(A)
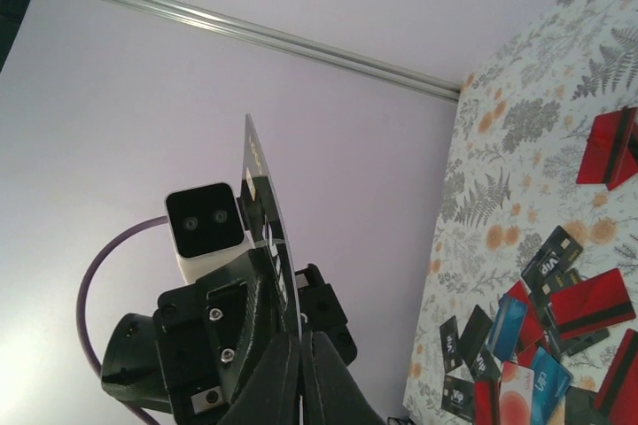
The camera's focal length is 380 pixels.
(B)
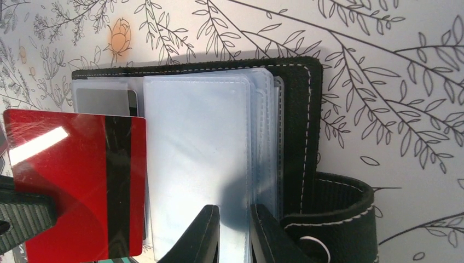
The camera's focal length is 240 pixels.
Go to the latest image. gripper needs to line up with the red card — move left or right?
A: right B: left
B
